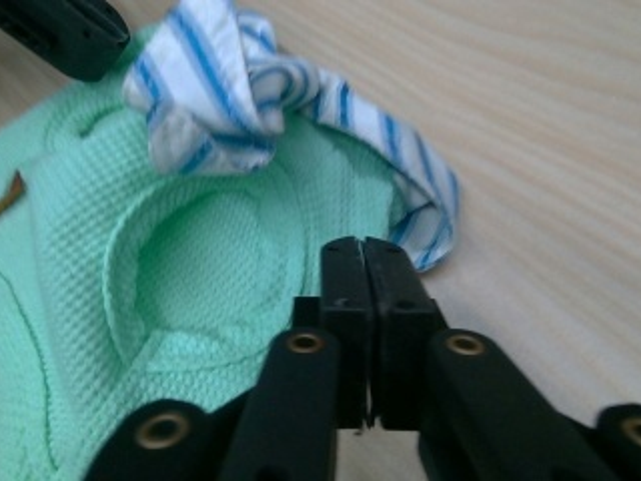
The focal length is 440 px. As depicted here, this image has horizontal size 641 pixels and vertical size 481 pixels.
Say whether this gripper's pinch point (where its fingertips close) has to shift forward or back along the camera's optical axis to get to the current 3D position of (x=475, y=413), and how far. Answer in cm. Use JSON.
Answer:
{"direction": "back", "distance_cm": 5.8}

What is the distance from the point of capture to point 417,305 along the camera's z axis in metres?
0.07

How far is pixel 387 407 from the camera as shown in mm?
75

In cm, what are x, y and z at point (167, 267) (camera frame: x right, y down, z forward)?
(-4.4, 0.8, 12.4)

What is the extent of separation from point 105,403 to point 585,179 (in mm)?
158

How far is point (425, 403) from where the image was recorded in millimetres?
71

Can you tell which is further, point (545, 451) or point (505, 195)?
point (505, 195)

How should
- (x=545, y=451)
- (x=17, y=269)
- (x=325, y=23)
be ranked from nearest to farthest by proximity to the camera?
1. (x=545, y=451)
2. (x=17, y=269)
3. (x=325, y=23)

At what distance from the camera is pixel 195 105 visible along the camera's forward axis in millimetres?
100

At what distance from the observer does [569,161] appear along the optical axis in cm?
15.1

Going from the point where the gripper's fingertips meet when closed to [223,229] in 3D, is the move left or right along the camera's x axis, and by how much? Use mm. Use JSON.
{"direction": "left", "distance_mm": 37}

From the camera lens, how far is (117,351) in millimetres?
103

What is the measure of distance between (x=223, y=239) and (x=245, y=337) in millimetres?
32

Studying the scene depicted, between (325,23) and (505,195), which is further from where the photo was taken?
(325,23)

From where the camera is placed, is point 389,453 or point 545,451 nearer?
point 545,451

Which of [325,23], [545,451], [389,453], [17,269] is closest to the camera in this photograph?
[545,451]

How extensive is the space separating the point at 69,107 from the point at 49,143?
0.02m

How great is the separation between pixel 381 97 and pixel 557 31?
81 mm

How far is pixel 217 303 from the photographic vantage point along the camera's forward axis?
0.396ft

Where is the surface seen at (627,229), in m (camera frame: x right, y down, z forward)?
(0.097, -0.004, 0.138)

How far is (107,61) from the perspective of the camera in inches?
6.64

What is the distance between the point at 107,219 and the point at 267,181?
0.154 feet

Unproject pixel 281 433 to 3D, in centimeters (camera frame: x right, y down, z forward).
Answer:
(-0.5, 2.3, 5.2)

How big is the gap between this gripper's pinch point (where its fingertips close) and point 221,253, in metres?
0.04

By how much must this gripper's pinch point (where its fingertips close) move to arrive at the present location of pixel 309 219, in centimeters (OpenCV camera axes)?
(-1.1, -1.3, 1.4)

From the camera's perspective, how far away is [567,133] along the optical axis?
15.7 cm
